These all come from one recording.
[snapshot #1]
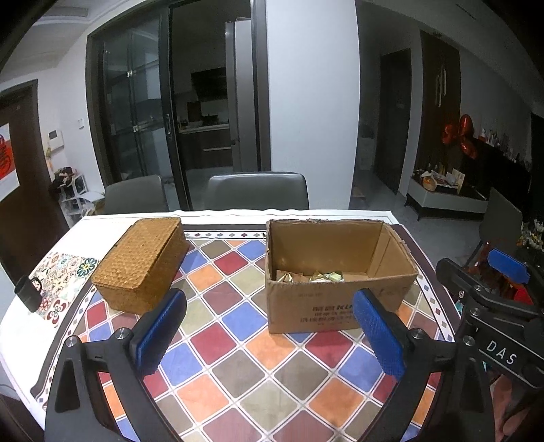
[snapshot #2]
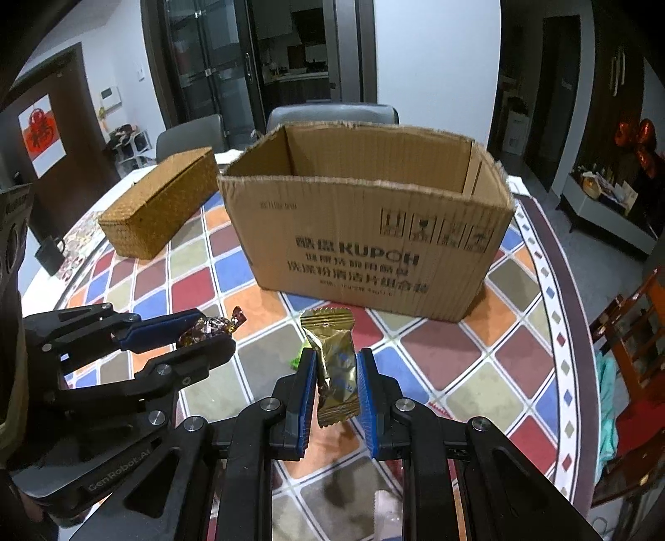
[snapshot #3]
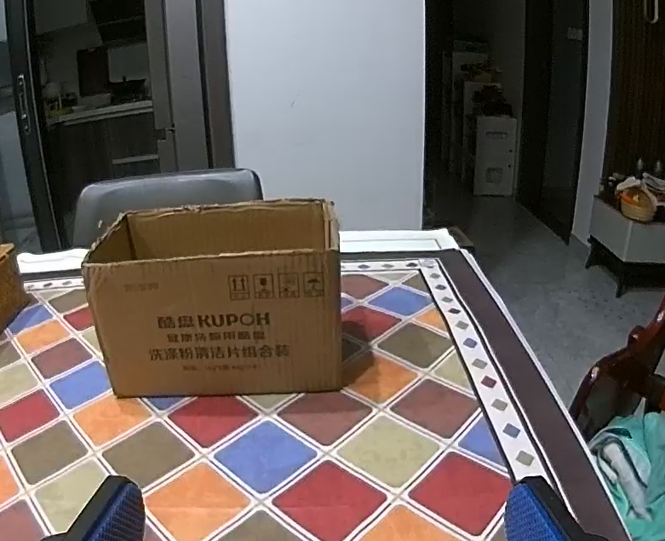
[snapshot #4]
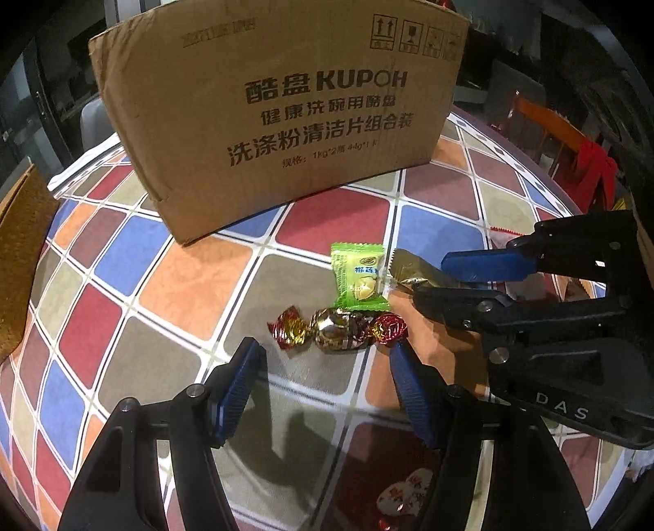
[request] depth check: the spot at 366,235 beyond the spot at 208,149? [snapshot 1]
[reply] No.
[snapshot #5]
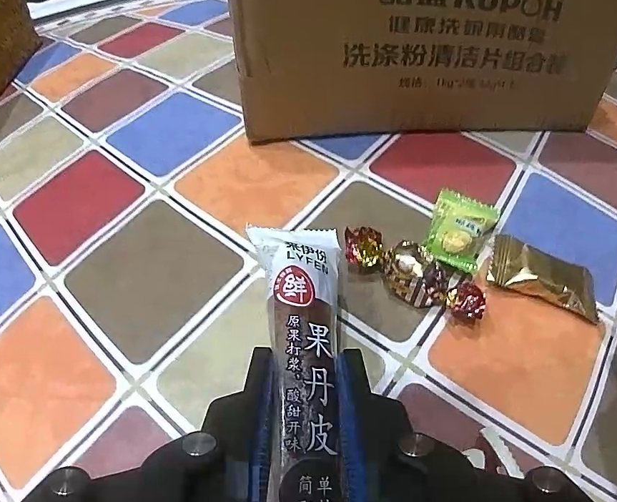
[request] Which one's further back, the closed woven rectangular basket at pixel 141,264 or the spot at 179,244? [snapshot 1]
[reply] That's the spot at 179,244.
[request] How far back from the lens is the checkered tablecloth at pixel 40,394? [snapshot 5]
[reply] Its depth is about 0.149 metres.
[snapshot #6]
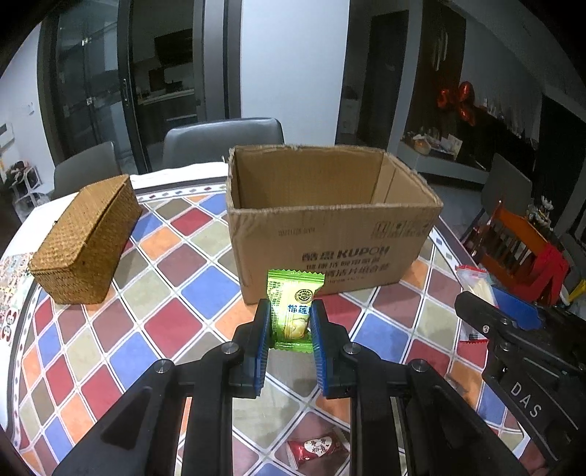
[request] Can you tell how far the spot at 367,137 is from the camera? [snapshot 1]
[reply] Estimated at 2.961 metres.
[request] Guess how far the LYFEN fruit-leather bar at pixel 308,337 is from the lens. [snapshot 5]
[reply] Depth: 0.113 metres.
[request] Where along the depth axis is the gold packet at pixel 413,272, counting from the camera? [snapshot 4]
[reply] I'd estimate 0.129 metres.
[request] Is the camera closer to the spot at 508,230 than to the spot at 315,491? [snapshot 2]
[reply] No.
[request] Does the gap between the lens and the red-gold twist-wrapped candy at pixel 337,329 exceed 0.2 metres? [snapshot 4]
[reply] No.
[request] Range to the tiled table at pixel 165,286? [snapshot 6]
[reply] It's 0.292 metres away.
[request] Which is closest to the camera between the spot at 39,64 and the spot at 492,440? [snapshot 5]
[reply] The spot at 492,440, it seems.
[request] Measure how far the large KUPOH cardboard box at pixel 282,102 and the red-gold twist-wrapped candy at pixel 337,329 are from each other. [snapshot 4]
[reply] Looks like 0.117 metres.
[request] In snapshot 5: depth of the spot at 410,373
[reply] Close to 0.157 metres.
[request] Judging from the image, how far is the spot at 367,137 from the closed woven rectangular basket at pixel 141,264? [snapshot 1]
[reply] Roughly 3.593 metres.
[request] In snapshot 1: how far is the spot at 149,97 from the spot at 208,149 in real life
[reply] My estimate is 2.006 metres.
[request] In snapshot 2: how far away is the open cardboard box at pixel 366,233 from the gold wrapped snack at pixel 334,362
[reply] 0.106 metres or so.
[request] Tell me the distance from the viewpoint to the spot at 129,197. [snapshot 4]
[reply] Maybe 0.192 metres.
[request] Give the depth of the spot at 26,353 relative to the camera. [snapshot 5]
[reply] The camera is 0.161 metres from the spot at 26,353.
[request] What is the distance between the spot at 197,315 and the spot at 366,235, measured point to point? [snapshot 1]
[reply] Roughly 0.368 metres in a straight line.
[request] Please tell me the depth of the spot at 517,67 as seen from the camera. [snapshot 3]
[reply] About 3.306 metres.
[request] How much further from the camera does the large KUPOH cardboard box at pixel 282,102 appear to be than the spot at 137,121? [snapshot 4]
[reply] The large KUPOH cardboard box at pixel 282,102 is farther by 0.033 metres.
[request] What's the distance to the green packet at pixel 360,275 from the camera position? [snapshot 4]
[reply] About 0.129 metres from the camera.
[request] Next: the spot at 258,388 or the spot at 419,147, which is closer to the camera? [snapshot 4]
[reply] Looks like the spot at 258,388.
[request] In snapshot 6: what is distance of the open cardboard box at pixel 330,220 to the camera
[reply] The depth is 0.193 metres.
